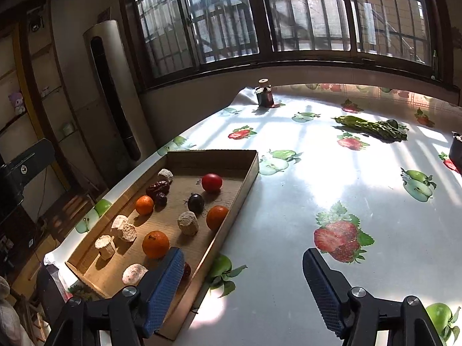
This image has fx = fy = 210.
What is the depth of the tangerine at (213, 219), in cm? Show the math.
Actual size: about 3.1 cm
Edge pixels: (209, 228), (221, 205)
Size in pixels = sqrt((221 - 209)^2 + (228 - 205)^2) = 26 px
Distance from the camera = focal length * actual size / size in pixels = 210 * 3.1 / 26 = 25.0 cm
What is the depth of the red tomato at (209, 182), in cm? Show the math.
Actual size: about 3.2 cm
Edge pixels: (201, 182), (222, 182)
Size in pixels = 222 - 201 = 21 px
Distance from the camera = focal length * actual size / size in pixels = 210 * 3.2 / 21 = 32.0 cm
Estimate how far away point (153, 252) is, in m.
0.219
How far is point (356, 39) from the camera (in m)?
0.854
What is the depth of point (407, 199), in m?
0.230
